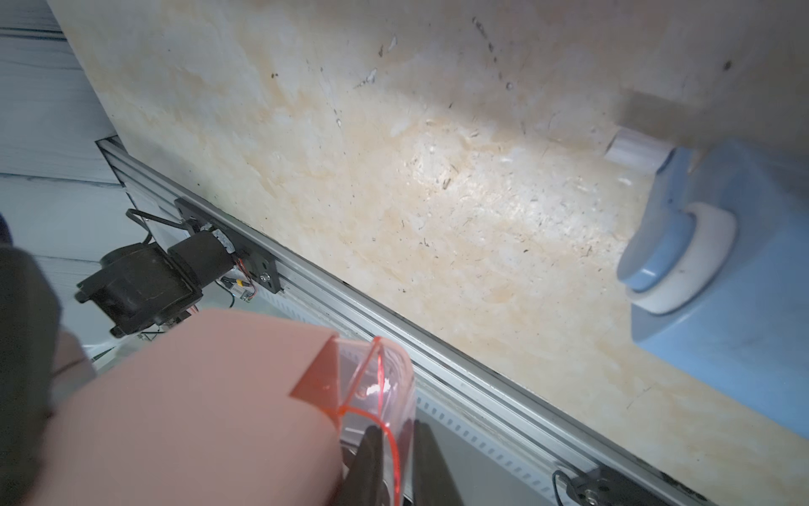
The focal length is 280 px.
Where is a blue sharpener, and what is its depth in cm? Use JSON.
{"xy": [723, 285], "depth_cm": 7.7}
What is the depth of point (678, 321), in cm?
8.7
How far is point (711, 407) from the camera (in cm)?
17.6
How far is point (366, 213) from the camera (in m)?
0.243
